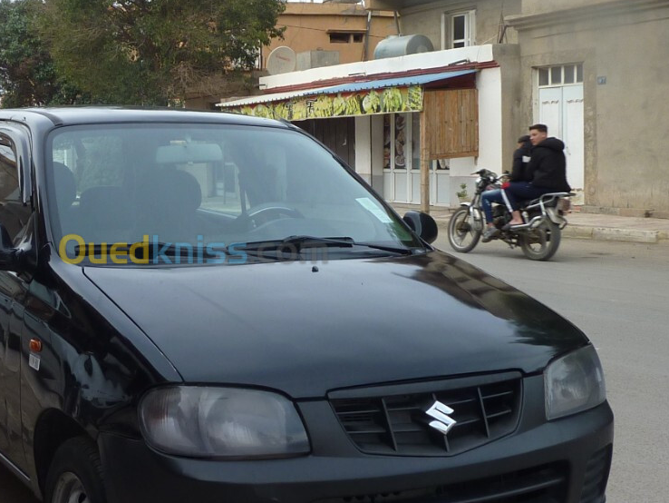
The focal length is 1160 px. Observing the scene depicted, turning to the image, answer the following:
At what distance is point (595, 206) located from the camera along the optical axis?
76.1 ft

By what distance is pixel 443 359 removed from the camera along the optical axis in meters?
3.25

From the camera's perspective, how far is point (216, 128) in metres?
4.69

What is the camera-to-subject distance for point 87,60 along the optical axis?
35.5 meters

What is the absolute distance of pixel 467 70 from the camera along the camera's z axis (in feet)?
83.8

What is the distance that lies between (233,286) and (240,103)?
30.2 metres

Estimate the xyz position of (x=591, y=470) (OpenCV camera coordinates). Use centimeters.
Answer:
(76, 66, 359)

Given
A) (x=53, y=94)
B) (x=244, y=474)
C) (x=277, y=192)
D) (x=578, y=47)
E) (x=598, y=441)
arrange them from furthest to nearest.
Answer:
(x=53, y=94)
(x=578, y=47)
(x=277, y=192)
(x=598, y=441)
(x=244, y=474)

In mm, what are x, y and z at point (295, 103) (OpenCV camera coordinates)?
(-1033, -3838, 30043)

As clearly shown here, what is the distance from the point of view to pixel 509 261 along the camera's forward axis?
50.7 feet

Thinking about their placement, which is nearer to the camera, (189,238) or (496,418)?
(496,418)

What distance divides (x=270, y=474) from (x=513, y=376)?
801 millimetres

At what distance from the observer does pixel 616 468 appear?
5.30m

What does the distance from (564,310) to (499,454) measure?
7297 mm

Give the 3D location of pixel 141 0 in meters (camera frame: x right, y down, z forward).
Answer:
(-5.88, -7.68, 34.97)

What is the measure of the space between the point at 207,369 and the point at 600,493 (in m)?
1.37

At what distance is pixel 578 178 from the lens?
932 inches

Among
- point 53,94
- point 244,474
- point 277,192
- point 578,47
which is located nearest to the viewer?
point 244,474

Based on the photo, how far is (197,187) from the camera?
4.34 metres

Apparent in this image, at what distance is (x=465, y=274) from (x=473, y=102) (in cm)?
2157

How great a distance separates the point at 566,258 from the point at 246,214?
1221 centimetres

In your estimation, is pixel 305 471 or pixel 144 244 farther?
pixel 144 244

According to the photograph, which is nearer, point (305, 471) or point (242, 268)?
point (305, 471)
